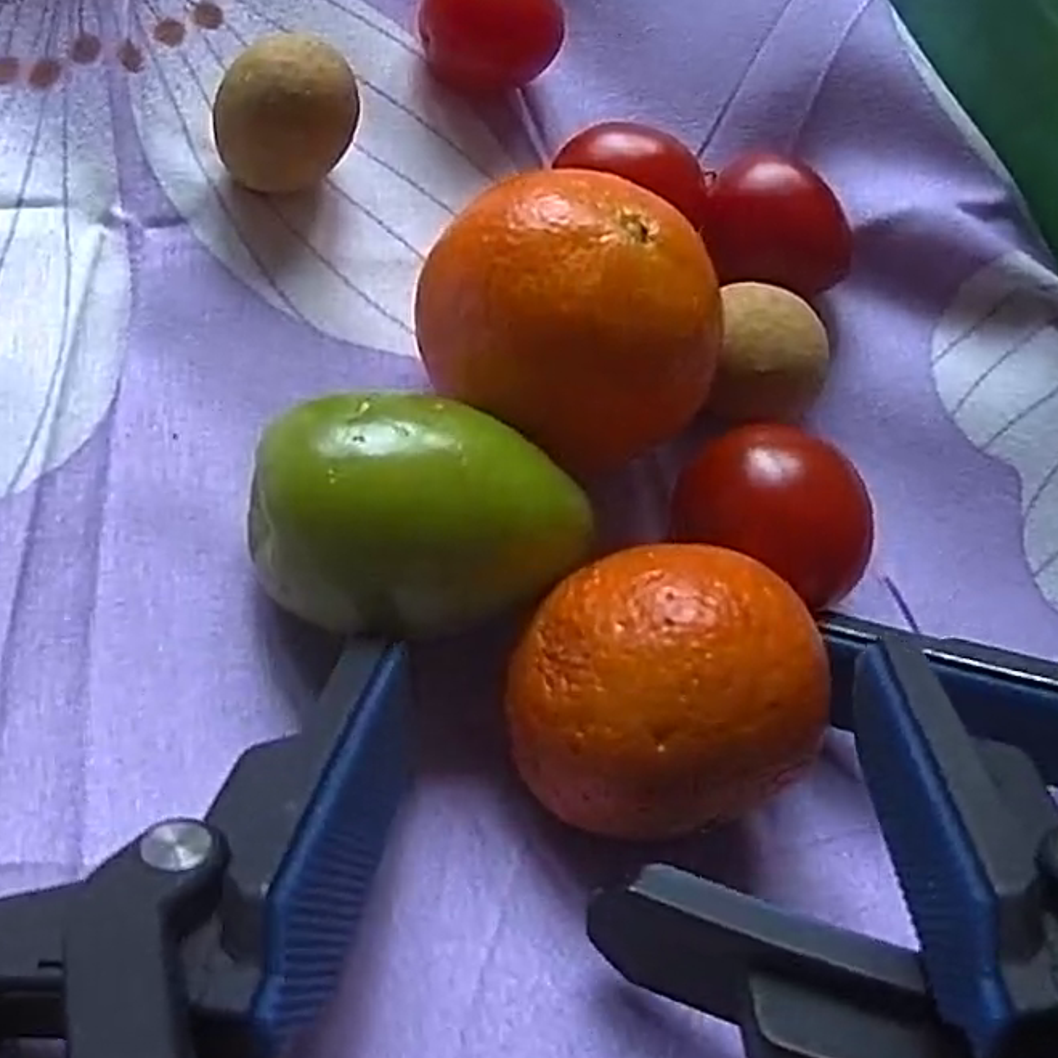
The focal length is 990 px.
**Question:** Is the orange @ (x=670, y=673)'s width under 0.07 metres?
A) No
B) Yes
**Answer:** B) Yes

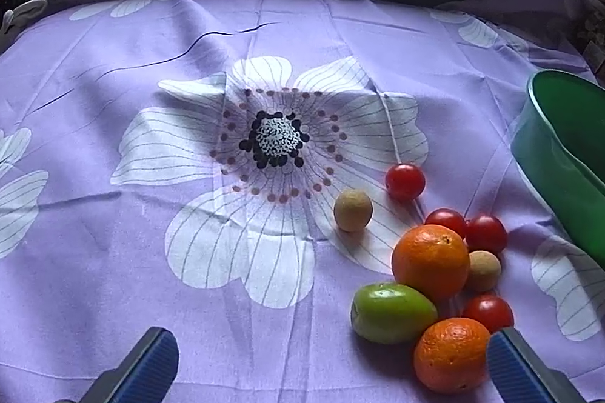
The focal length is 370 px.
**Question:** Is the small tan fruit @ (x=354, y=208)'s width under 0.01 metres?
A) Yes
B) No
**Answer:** B) No

